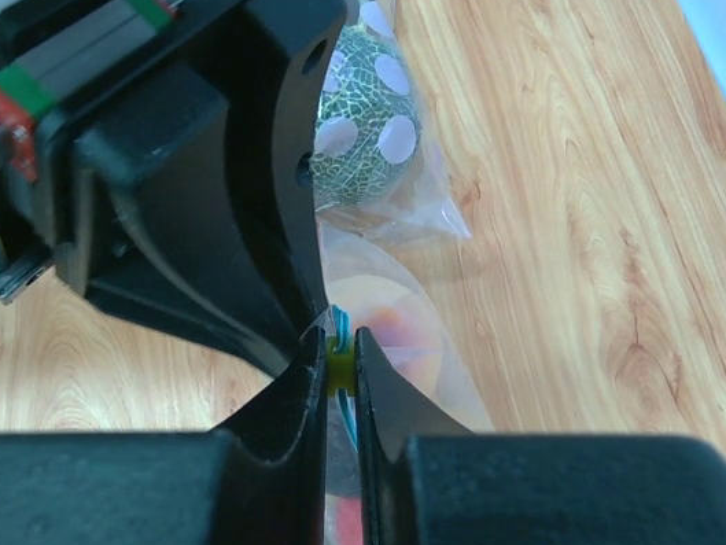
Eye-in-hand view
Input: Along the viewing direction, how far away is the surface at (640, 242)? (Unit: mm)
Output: Approx. 402 mm.
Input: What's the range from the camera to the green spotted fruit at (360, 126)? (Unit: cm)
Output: Approx. 29.0 cm.
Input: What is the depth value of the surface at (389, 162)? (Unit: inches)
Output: Approx. 11.6 in.
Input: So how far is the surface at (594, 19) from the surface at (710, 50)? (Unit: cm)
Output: Approx. 10.3 cm.
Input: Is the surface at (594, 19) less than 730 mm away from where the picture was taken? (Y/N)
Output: Y.
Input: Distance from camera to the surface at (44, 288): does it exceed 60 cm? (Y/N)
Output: N.
